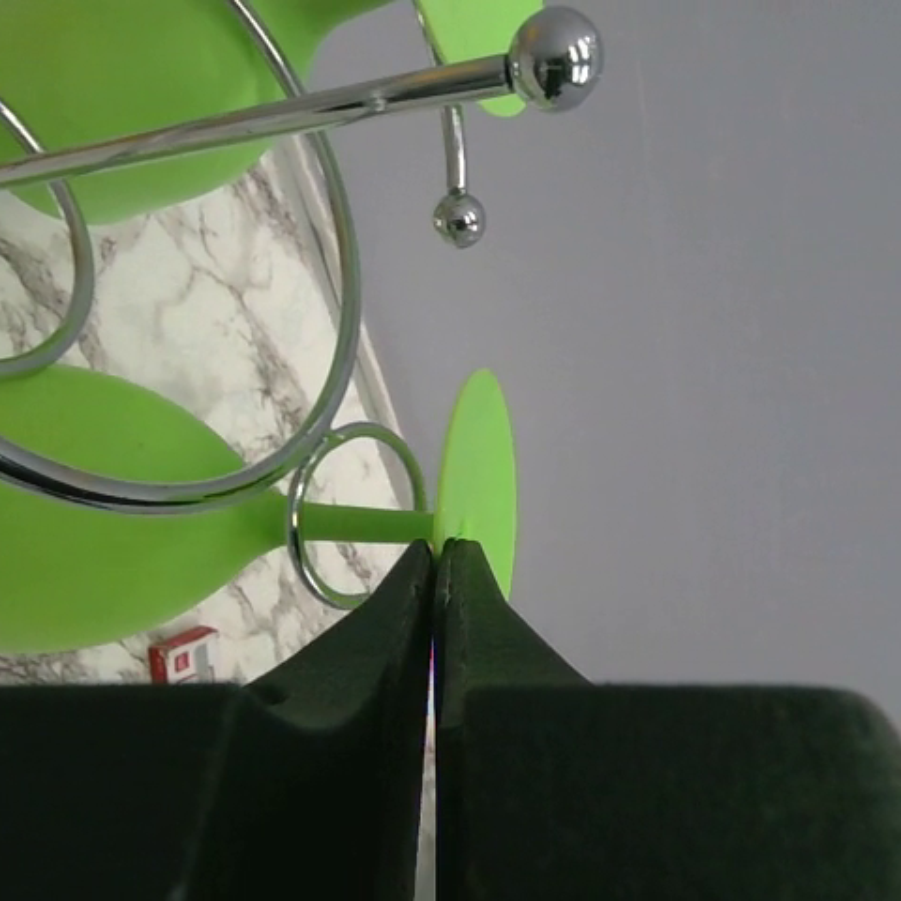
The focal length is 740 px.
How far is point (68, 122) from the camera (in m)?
0.21
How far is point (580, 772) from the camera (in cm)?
3.2
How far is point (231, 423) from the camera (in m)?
0.46
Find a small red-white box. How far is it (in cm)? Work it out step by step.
Pixel: (181, 657)
Edge pixels: (149, 655), (214, 655)
Span in pixels = 214 - 149 = 65 px
Actual span ≈ 3.7 cm
Depth = focal length × actual span / span in pixels = 740 × 3.7 / 65 = 42.1 cm
